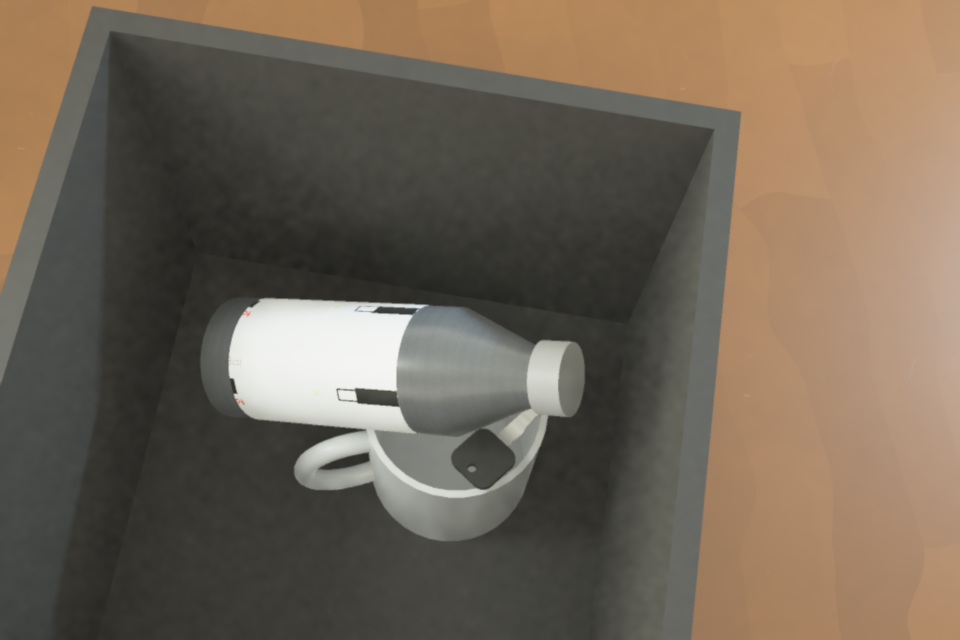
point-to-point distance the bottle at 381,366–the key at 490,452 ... 8 centimeters
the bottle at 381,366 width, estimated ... 5 centimeters
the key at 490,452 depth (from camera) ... 56 centimeters
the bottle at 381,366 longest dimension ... 17 centimeters
